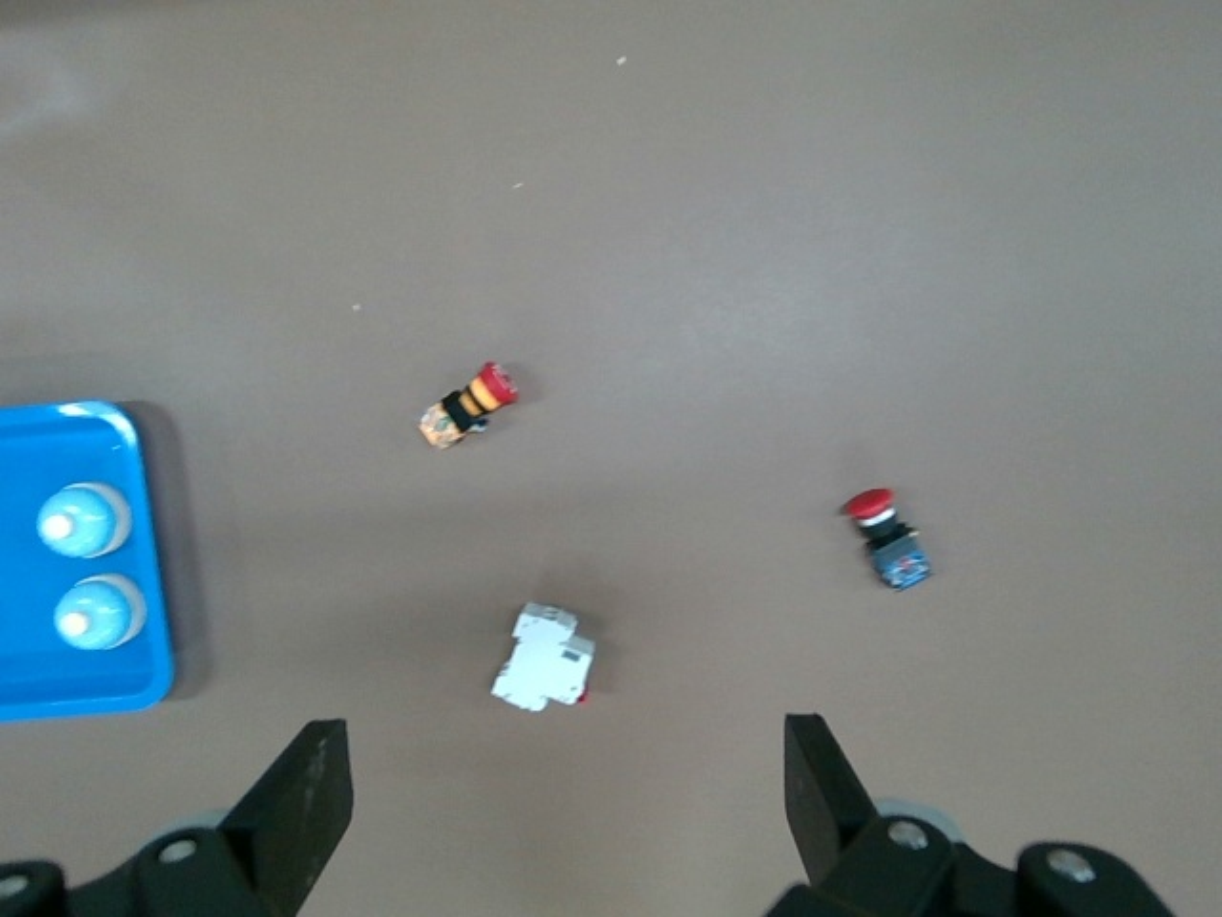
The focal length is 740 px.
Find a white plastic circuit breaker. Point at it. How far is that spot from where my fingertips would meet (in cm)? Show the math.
Where the fingertips would meet: at (566, 730), depth ≈ 16.4 cm
White plastic circuit breaker: at (545, 669), depth ≈ 60.0 cm
Ahead = object depth - fingertip depth = 60.0 - 16.4 = 43.6 cm
Right of the fingertips ≈ -4.6 cm
Down from the fingertips ≈ 10.9 cm
Total distance = √(ahead² + right² + down²) = √(43.6² + (-4.6)² + 10.9²) = 45.2 cm
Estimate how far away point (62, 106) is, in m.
0.60
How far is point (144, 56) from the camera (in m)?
0.60
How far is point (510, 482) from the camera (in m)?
0.62
